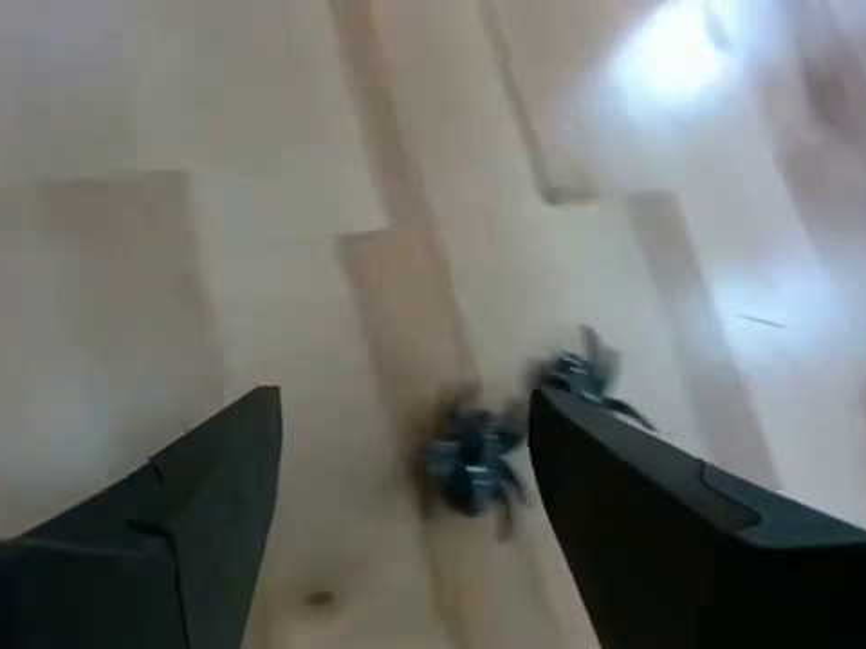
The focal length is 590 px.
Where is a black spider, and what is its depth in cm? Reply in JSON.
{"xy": [469, 476], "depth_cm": 12.7}
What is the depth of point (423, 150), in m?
0.15
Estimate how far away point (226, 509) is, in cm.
7.3
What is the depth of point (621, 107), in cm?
16.8
